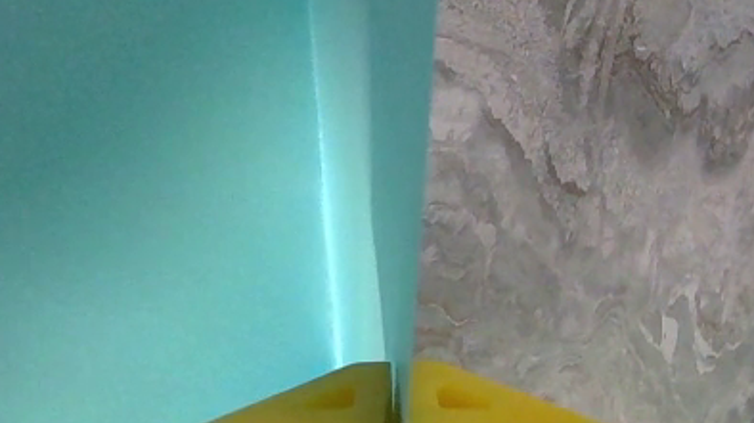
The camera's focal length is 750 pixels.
The sideways and vertical offset from the gripper's axis to the light blue sheet @ (85, 213) is 4.9cm left and 0.6cm up.
The forward distance from the fingertips along the approach axis to the light blue sheet @ (85, 213) is 3.3cm.
